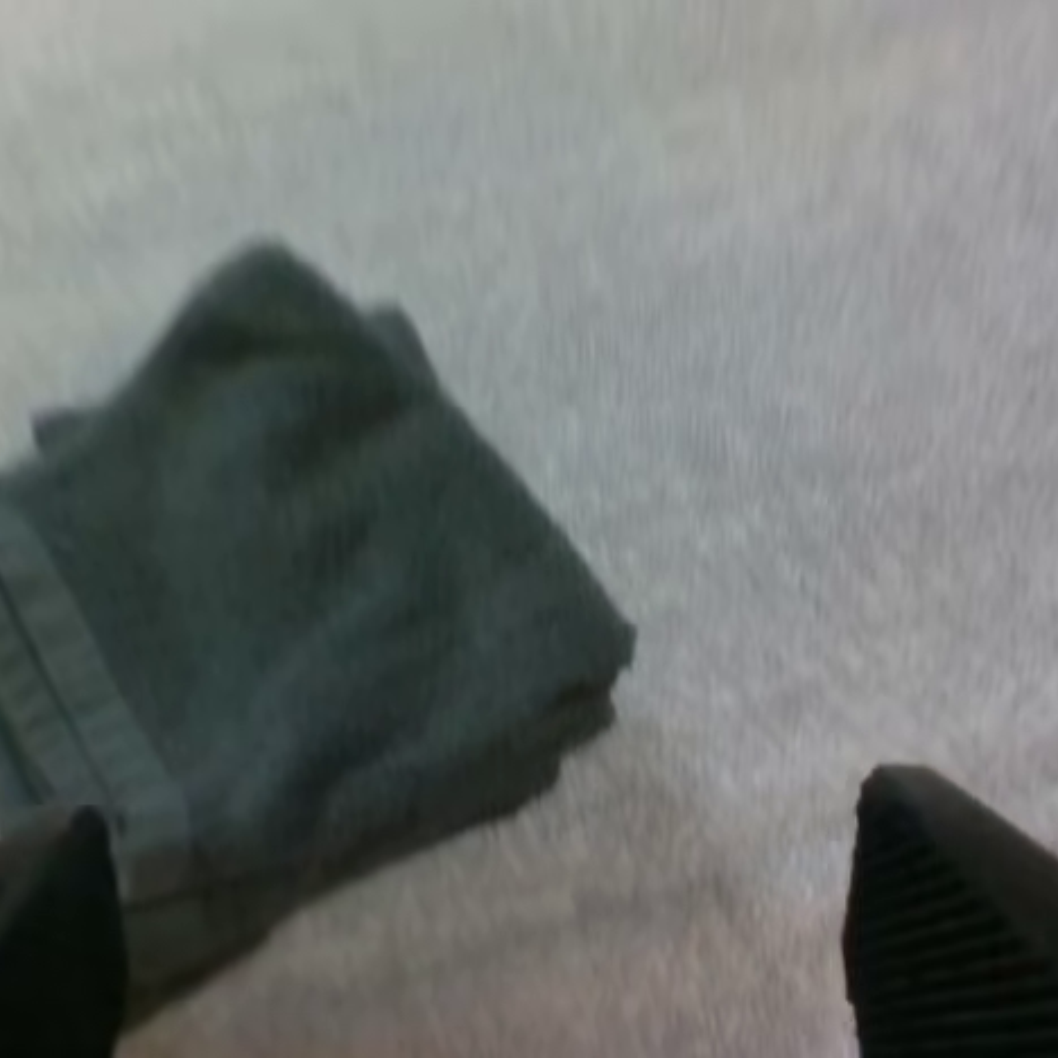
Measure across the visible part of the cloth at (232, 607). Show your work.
Real span ≈ 14.8 cm
Edges: (90, 412), (408, 849)
Span in pixels = √((408 − 90)² + (849 − 412)²) = 540 px
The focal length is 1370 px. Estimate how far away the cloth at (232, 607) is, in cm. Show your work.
Depth = focal length × real span / span in pixels = 1370 × 14.8 / 540 = 37.5 cm
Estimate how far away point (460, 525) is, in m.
0.345
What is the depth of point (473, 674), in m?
0.323
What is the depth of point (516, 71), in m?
0.474
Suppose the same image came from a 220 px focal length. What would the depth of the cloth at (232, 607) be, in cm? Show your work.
Depth = focal length × real span / span in pixels = 220 × 14.8 / 540 = 6.0 cm
